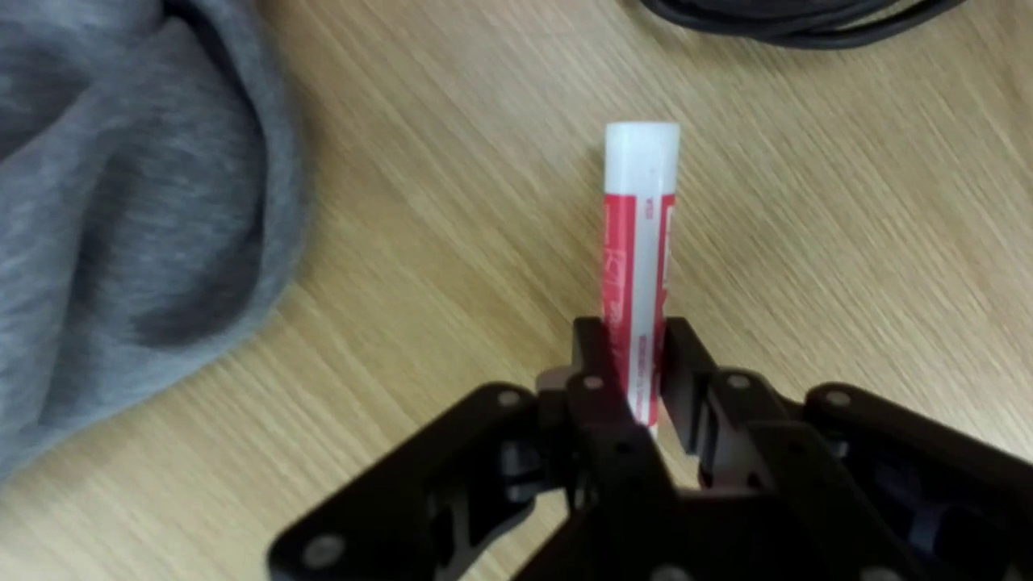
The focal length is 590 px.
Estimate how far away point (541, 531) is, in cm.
20.0
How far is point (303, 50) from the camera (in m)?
0.171
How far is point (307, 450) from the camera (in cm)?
19.6
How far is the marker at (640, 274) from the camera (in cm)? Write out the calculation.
True span ≈ 1.6 cm
Opposite edges: (604, 271), (663, 276)
Span in pixels = √((663 − 604)² + (276 − 271)²) = 59 px
Distance = focal length × true span / span in pixels = 590 × 1.6 / 59 = 16.0 cm
